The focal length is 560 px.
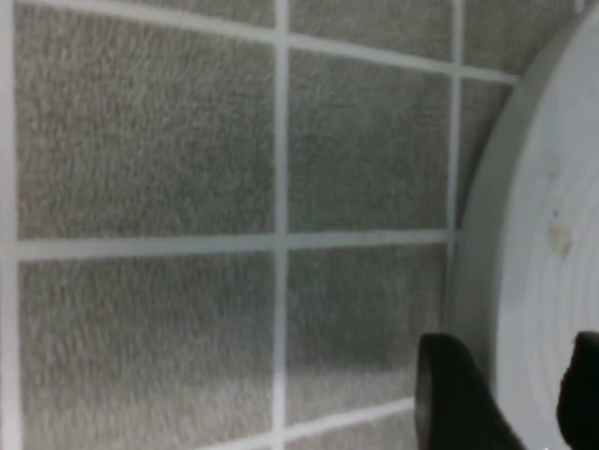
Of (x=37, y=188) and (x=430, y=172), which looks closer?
(x=37, y=188)

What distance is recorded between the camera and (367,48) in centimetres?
12.6

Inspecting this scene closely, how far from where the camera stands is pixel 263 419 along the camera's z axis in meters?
0.117

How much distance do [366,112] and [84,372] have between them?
78mm

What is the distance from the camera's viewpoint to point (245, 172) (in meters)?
0.113

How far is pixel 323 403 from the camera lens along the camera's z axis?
124 mm

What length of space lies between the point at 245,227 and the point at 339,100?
3.5 cm

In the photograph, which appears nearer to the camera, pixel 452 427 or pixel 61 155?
pixel 452 427

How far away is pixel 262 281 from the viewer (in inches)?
4.58

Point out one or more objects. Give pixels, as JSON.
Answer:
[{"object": "plate", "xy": [552, 235]}]

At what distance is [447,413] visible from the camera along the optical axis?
80 millimetres

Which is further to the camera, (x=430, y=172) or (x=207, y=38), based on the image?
(x=430, y=172)

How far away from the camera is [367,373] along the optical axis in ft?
0.427

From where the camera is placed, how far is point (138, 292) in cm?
10.3

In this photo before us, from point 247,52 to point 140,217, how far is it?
0.039 m

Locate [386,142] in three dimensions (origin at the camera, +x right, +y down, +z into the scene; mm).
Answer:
(21, -21, 130)

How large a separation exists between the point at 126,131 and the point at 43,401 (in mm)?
48

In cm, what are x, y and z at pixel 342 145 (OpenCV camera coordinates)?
(1.0, -1.9, 12.4)
